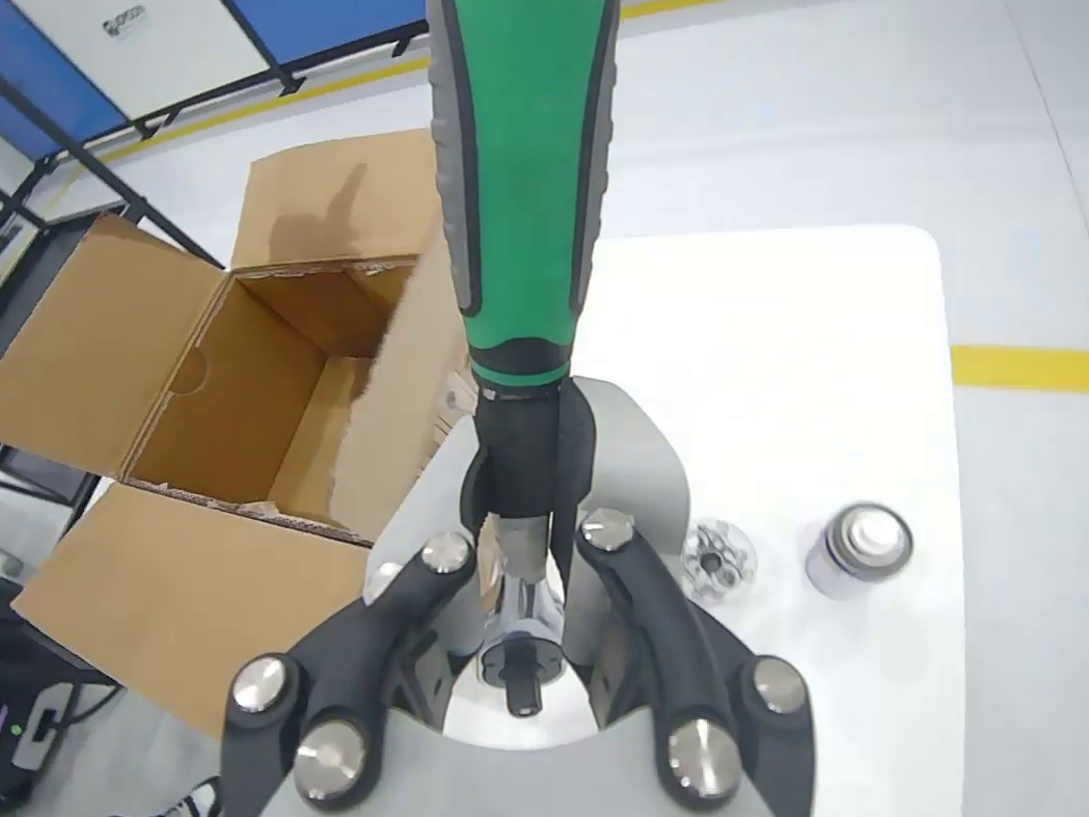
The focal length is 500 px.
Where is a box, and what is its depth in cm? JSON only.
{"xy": [264, 412], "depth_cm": 54.7}
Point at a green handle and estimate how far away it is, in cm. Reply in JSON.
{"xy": [522, 35], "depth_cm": 6.6}
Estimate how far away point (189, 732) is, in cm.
110.1
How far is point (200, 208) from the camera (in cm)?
207.3
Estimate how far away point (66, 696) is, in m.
1.135
